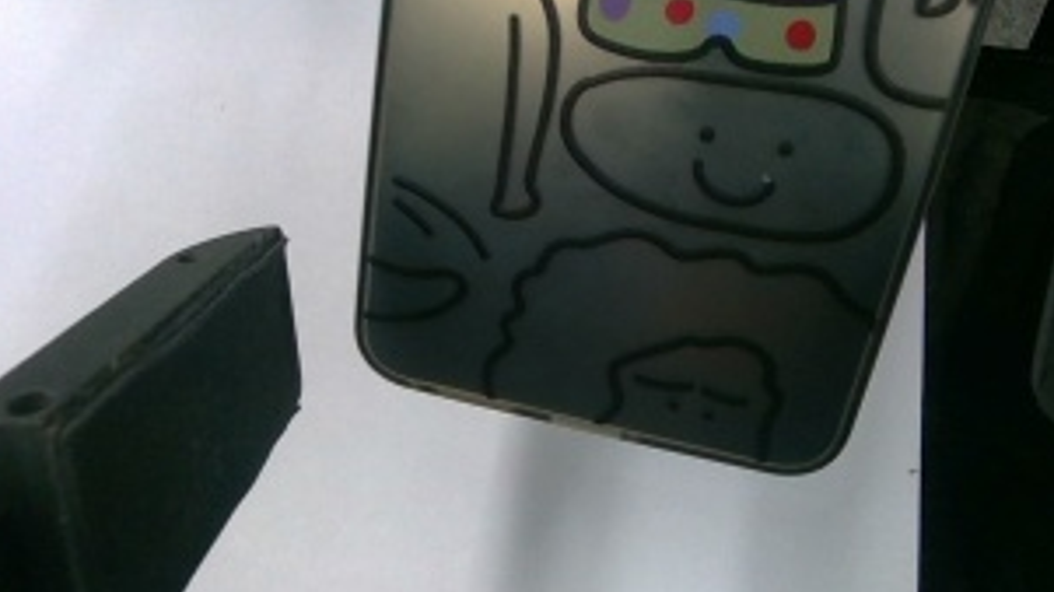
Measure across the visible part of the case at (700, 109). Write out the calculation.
True size ~ 7.6 cm
Opposite edges: (381, 79), (942, 133)
Size in pixels = sqrt((942 - 381)**2 + (133 - 79)**2) = 564 px
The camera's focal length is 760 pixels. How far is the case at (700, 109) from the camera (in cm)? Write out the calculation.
Distance from the camera = focal length * true size / size in pixels = 760 * 7.6 / 564 = 10.2 cm
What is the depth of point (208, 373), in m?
0.07
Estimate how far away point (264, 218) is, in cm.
20.3
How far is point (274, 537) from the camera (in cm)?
17.1
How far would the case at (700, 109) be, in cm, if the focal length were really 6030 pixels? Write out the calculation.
Distance from the camera = focal length * true size / size in pixels = 6030 * 7.6 / 564 = 81.3 cm
